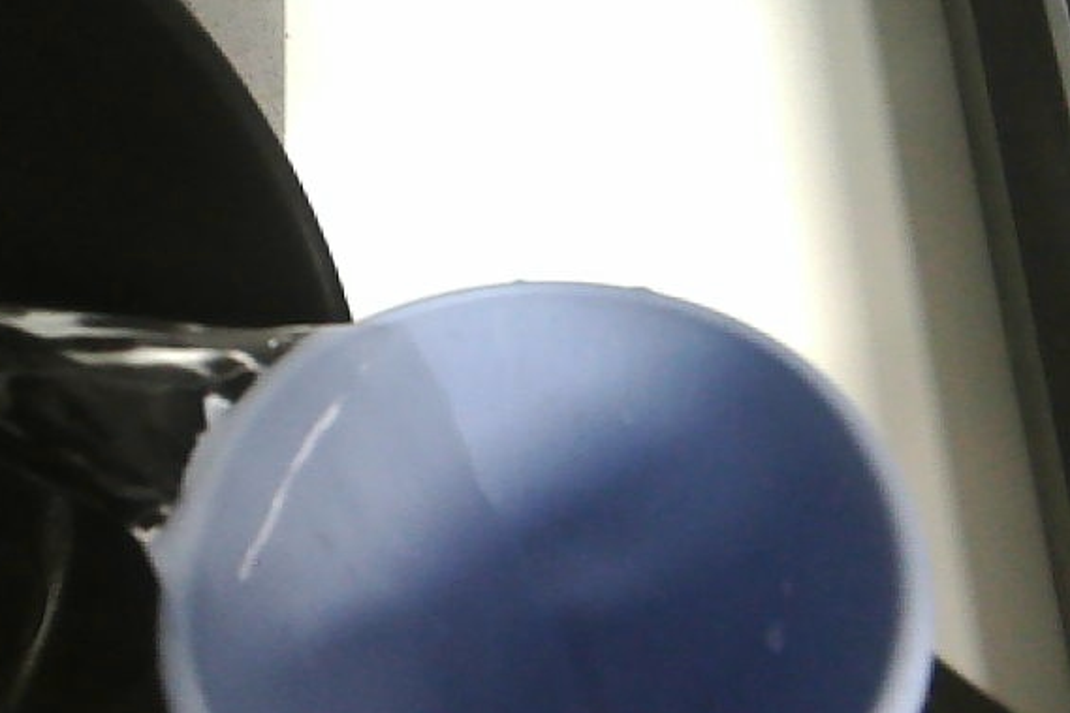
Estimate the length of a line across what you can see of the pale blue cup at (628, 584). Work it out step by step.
Real span ≈ 7.7 cm
Endpoints: (162, 584), (918, 584)
Span in the image = 918 - 162 = 756 px
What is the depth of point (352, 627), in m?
0.12
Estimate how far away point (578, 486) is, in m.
0.15
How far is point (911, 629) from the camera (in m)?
0.09
